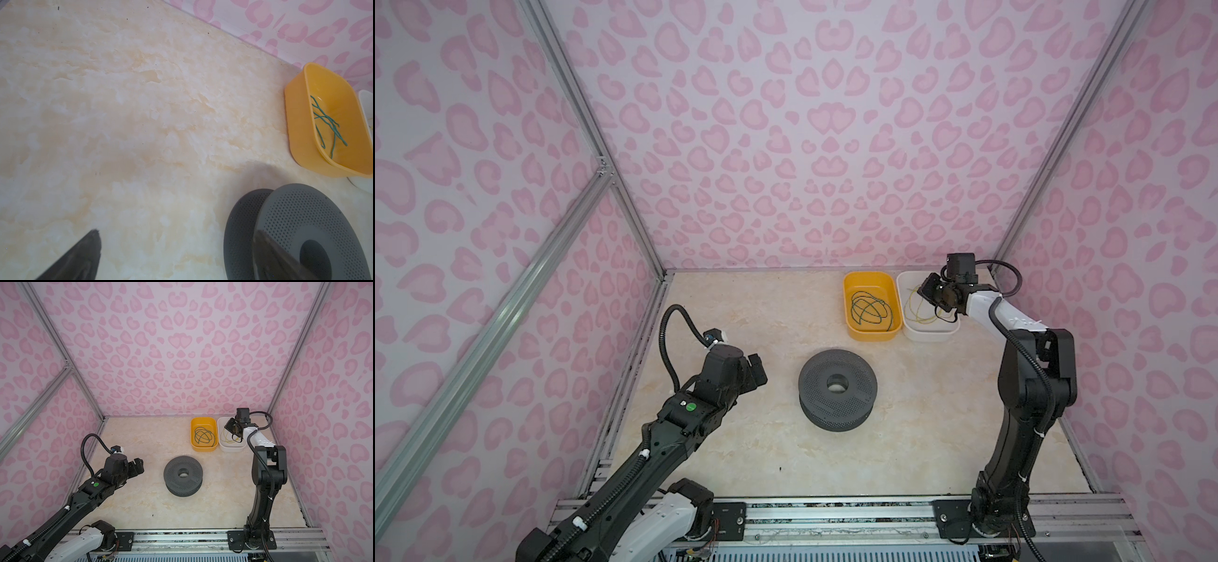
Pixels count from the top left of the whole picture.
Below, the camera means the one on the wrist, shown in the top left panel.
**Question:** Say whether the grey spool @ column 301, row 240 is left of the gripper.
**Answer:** No.

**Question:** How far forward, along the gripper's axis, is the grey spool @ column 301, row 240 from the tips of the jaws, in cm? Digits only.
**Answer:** 8.1

